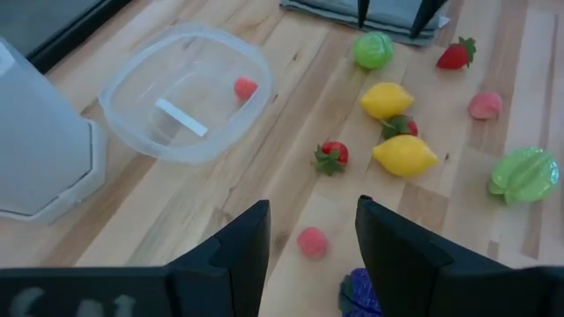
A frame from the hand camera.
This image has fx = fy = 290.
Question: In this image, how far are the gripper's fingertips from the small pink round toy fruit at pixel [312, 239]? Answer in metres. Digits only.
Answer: 0.163

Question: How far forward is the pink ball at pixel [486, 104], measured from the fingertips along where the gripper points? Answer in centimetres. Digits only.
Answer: 23.6

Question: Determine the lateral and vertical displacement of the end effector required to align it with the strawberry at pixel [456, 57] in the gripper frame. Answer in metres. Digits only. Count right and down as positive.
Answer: [0.211, -0.057]

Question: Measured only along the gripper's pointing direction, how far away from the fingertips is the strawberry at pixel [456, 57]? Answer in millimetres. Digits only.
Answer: 293

